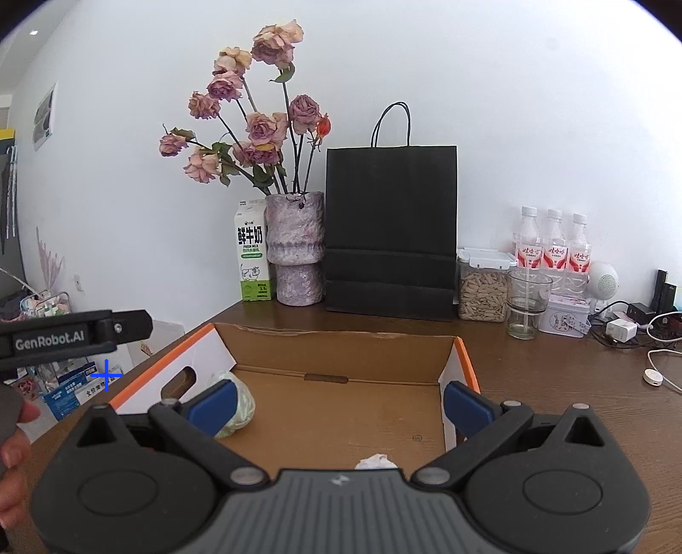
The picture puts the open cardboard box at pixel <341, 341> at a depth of 394 mm.
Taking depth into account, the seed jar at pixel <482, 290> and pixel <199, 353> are 492 mm apart.
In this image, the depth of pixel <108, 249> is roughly 1019 mm.
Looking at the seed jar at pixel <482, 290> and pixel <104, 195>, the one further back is pixel <104, 195>.
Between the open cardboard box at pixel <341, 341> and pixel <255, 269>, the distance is 395 mm.
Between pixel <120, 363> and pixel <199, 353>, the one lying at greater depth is pixel <120, 363>.
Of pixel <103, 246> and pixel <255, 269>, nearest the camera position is pixel <255, 269>.
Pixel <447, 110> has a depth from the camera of 551 mm.
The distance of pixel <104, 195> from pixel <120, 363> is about 797 mm.
